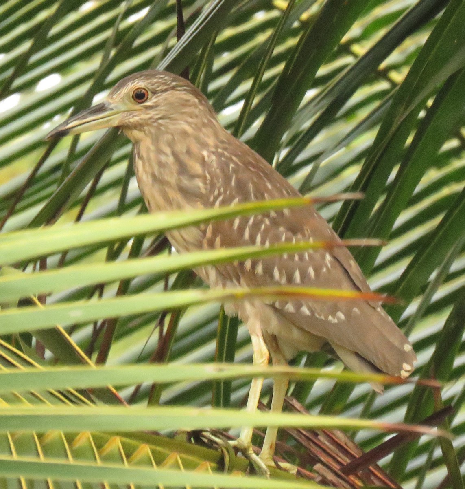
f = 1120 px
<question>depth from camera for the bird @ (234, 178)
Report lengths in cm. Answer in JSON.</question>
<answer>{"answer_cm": 106}</answer>
